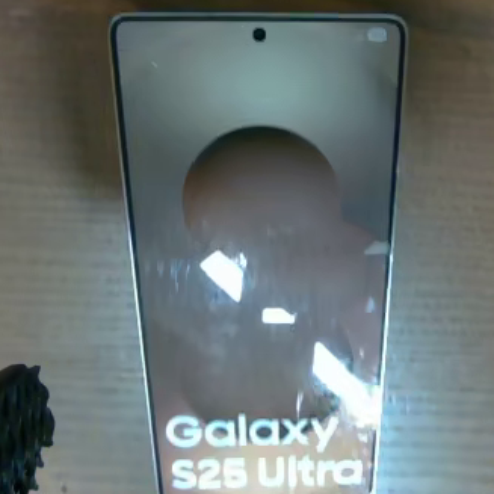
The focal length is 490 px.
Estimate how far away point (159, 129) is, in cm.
13.1
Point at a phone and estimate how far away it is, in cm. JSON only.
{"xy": [257, 94], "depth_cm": 12.9}
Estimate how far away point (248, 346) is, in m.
0.153
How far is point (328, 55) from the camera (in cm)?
12.7
